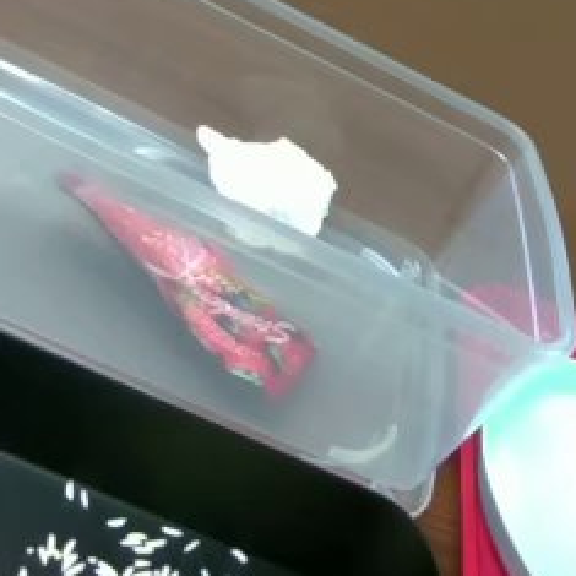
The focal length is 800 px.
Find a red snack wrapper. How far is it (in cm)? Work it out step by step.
Position in the image: (246, 337)
Edges: (93, 184), (297, 382)
Apparent span = √((297 − 93)² + (382 − 184)²) = 284 px
Physical span ≈ 9.9 cm
Distance = focal length × physical span / apparent span = 800 × 9.9 / 284 = 27.9 cm
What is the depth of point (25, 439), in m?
0.255
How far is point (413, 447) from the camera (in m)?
0.302
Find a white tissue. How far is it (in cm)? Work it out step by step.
Position in the image: (268, 177)
Edges: (200, 141), (329, 201)
Apparent span = √((329 − 200)² + (201 − 141)²) = 142 px
Physical span ≈ 6.8 cm
Distance = focal length × physical span / apparent span = 800 × 6.8 / 142 = 38.3 cm
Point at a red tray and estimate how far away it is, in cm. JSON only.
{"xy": [481, 564], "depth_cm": 30.8}
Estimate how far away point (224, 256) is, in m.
0.259
